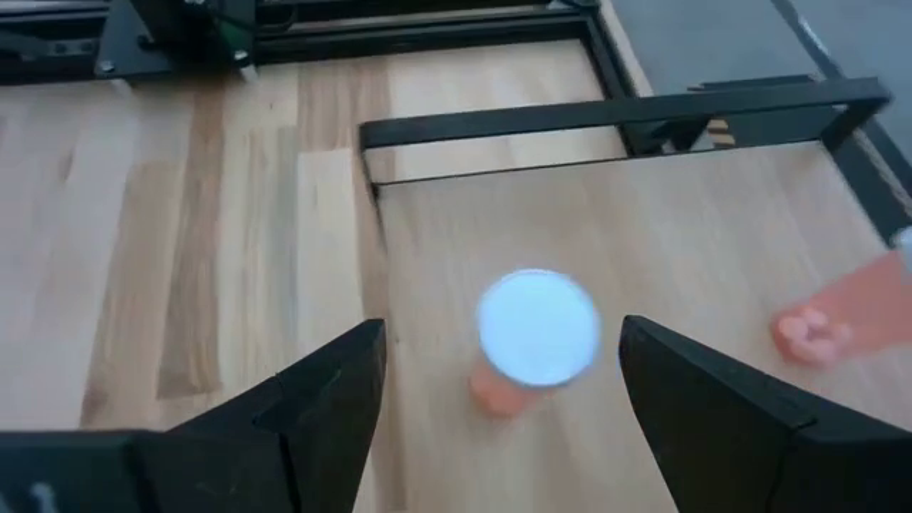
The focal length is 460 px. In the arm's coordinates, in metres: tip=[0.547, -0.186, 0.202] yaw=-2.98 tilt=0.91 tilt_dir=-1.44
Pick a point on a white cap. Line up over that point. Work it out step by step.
White cap: pixel (535, 331)
Where the gripper would land: (505, 336)
Offset right in the picture ≈ 0.004 m
Offset up in the picture ≈ -0.004 m
Picture right, in the arm's axes = (cos(yaw), sin(yaw)) = (cos(-2.98), sin(-2.98)) = (-0.987, -0.161)
Picture up, in the arm's axes = (-sin(yaw), cos(yaw)) = (0.161, -0.987)
Move = offset right × picture right + offset up × picture up = 0.004 × (-0.987, -0.161) + (-0.004) × (0.161, -0.987) = (-0.005, 0.003) m
Goal = tip + move = (0.547, -0.186) + (-0.005, 0.003) = (0.542, -0.183) m
Length of the move = √((-0.005)² + 0.003²) = 0.006 m
Lined up before the move (within 0.02 m)? 0.006 < 0.02, so yes
